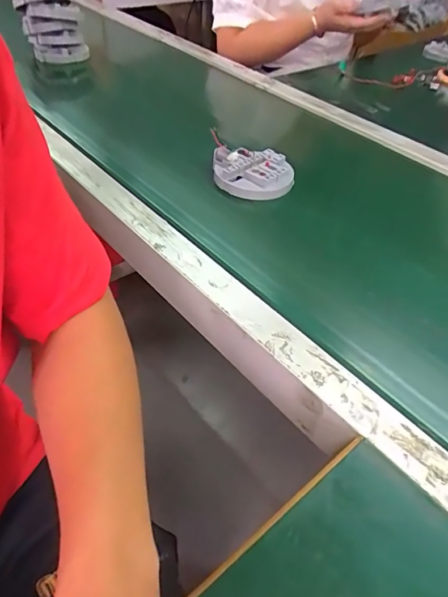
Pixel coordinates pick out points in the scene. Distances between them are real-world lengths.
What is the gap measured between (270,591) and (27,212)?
26.3 cm

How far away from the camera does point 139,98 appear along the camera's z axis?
4.213 ft

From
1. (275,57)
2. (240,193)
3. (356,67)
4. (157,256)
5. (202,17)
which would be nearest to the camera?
(157,256)

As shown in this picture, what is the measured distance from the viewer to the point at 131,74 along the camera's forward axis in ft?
4.201

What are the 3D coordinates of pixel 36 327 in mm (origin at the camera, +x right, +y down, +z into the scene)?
(-130, 20, 308)

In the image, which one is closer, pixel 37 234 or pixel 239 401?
pixel 37 234

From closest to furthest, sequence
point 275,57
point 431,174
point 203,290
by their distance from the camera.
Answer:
1. point 203,290
2. point 431,174
3. point 275,57

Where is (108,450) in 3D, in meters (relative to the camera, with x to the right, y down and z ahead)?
(-0.069, 0.091, 0.266)

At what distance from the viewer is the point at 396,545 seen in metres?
0.271

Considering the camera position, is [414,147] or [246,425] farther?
[246,425]

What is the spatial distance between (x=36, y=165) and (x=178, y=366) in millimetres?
1065

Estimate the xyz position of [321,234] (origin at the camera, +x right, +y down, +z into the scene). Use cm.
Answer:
(22.6, -14.9, 102.5)

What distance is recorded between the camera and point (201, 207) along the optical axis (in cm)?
128.4

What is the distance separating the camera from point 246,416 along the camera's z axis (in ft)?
3.820

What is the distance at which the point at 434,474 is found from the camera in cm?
31.2

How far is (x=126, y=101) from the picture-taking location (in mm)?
1309

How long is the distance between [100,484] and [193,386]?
3.347 feet

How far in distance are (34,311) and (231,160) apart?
37.8 cm

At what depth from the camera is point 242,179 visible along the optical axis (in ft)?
1.885

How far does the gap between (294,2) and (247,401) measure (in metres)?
0.973

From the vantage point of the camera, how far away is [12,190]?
0.786 ft

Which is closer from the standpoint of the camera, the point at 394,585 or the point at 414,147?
the point at 394,585

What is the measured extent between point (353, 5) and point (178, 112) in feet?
1.650
